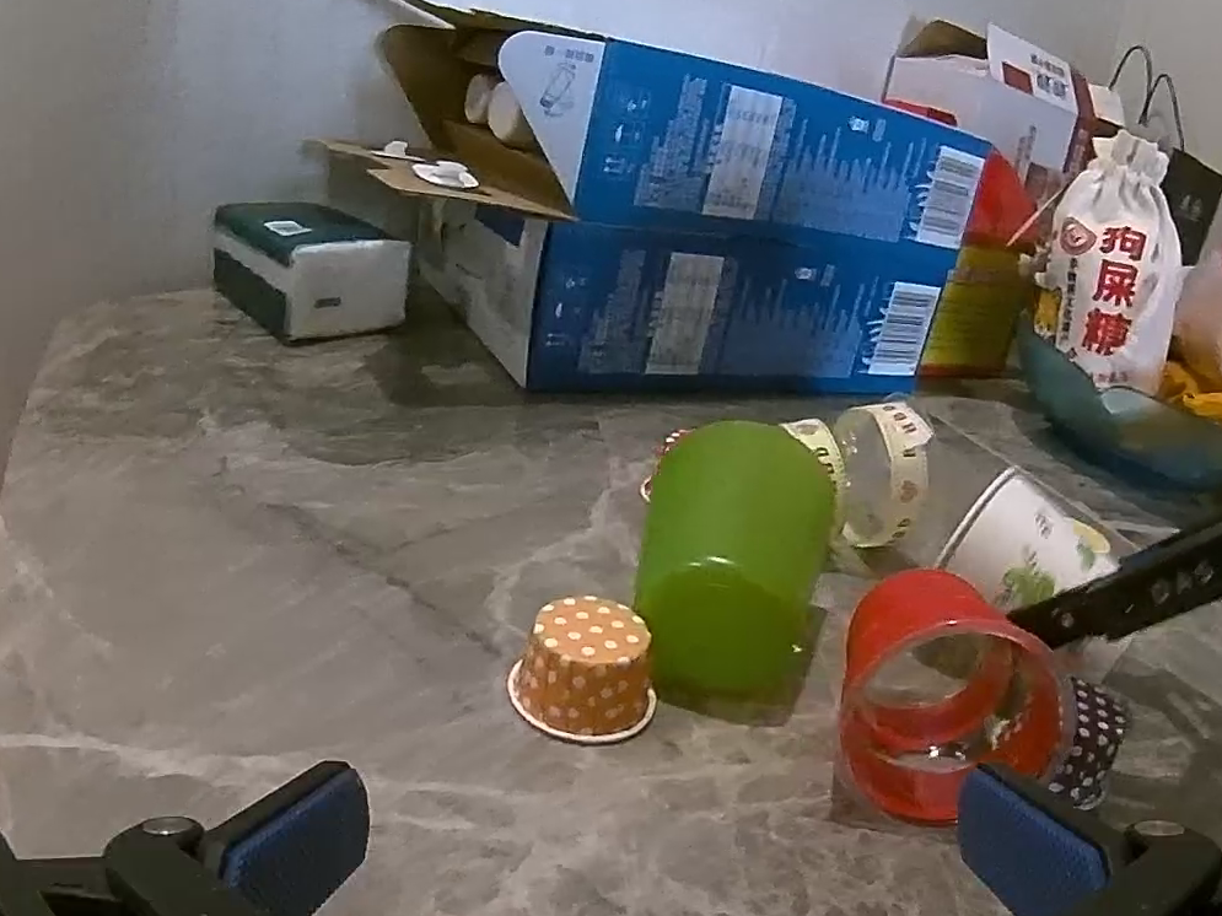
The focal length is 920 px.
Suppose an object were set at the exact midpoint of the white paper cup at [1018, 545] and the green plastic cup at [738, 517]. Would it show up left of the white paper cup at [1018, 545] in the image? yes
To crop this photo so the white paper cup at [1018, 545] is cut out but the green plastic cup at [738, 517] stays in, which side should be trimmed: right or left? right
